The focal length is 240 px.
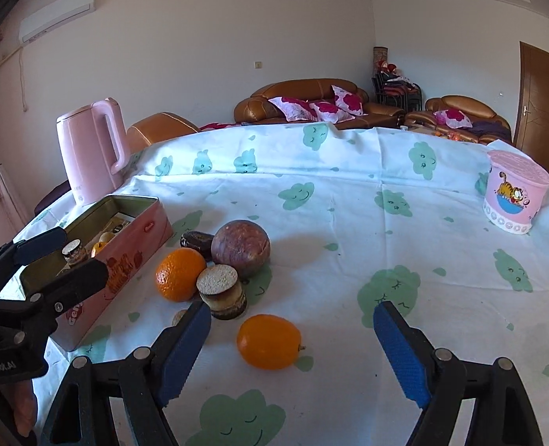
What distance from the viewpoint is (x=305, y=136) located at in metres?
0.378

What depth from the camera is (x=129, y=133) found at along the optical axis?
4.005ft

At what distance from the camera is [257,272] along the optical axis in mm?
208

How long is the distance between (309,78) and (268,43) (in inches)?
30.05

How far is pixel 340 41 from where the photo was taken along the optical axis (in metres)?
2.802

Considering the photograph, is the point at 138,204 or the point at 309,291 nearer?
the point at 309,291

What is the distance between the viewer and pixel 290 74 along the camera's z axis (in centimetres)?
262.9

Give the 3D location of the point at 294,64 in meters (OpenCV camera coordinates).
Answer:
(0.223, -2.030, 2.597)

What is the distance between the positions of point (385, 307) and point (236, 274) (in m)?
0.109

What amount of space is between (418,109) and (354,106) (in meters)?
1.410

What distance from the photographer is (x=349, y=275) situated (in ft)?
0.625

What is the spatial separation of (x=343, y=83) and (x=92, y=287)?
139.14 inches

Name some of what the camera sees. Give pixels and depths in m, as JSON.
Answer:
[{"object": "tablecloth", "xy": [367, 211], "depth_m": 0.263}, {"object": "small orange", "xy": [268, 342], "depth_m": 0.125}]

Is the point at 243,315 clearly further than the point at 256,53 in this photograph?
No

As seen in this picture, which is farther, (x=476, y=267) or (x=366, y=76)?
(x=366, y=76)

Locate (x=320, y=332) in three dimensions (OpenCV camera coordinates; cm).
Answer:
(3.1, 7.5, 15.2)

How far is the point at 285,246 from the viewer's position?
23.2 centimetres

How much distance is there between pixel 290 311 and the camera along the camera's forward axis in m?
0.171
